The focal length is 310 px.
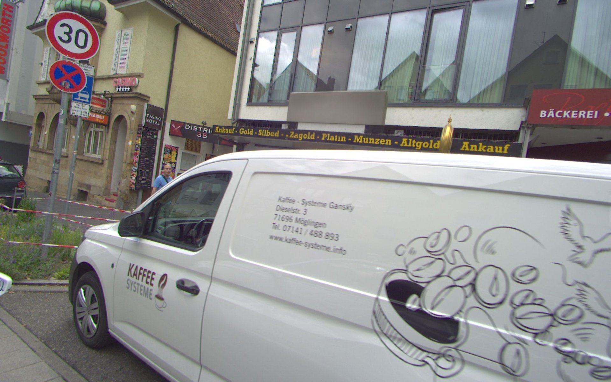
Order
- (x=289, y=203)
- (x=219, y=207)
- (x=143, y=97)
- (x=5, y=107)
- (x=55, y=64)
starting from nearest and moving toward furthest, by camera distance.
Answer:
(x=289, y=203), (x=219, y=207), (x=55, y=64), (x=143, y=97), (x=5, y=107)

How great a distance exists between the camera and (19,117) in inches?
698

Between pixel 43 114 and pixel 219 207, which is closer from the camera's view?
pixel 219 207

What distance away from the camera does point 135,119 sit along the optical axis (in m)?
11.3

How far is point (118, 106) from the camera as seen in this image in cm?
1196

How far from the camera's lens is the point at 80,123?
44.1ft

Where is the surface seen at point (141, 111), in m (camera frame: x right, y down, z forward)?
(-6.03, -3.10, 11.45)

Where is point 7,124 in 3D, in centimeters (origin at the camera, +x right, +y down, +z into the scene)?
(-1926, -464, 2021)

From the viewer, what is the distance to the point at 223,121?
14833mm

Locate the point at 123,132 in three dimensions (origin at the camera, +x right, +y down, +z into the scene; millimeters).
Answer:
(-7279, -2550, 12490)

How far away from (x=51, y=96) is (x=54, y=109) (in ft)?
6.83

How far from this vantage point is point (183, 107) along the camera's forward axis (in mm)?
12873

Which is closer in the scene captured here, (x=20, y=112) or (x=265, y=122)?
(x=265, y=122)

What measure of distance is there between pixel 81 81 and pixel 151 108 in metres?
7.65

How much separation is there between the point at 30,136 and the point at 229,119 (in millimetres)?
13145

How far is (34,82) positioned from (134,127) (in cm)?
1226

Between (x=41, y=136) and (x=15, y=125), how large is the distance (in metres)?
7.44

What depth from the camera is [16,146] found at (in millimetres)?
20912

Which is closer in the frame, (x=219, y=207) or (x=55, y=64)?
(x=219, y=207)

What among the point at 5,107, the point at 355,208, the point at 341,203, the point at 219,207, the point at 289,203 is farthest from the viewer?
the point at 5,107

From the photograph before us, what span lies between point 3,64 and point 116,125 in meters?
11.0

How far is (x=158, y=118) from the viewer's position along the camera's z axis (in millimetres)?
11662

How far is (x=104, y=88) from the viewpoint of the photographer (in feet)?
41.1
